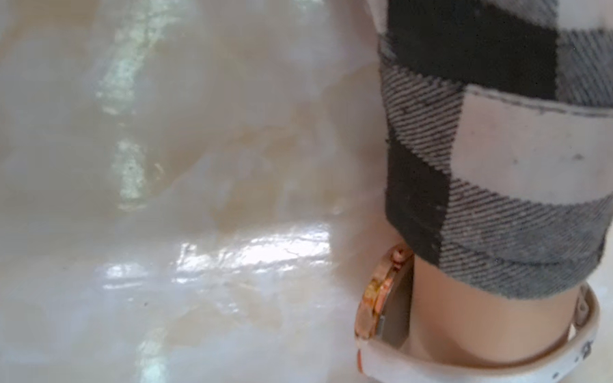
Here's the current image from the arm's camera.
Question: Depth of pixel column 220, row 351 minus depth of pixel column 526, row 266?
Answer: 6cm.

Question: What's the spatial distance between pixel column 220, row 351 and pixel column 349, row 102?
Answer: 8cm.

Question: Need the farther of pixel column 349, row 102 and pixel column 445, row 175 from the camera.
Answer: Pixel column 349, row 102.

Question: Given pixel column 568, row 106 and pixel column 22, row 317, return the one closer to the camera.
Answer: Pixel column 568, row 106.

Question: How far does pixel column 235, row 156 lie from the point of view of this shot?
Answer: 12cm.

